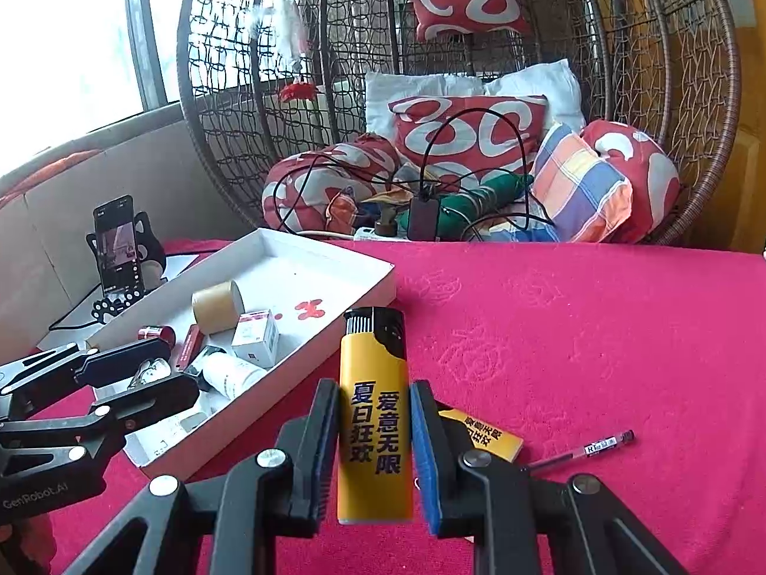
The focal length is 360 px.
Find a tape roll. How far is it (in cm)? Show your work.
Location: (218, 306)
Edges: (211, 286), (225, 330)
Size in the image = sqrt((225 - 211)^2 + (330 - 286)^2) = 46 px
Physical size ≈ 4.9 cm
Distance = focal length * physical size / size in the image = 360 * 4.9 / 46 = 38.3 cm
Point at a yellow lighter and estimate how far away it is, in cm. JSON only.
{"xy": [375, 472], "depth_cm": 9.9}
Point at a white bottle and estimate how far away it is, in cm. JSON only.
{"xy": [228, 373], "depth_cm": 27.7}
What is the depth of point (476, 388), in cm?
27.2
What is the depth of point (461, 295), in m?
0.38
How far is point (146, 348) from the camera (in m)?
0.18
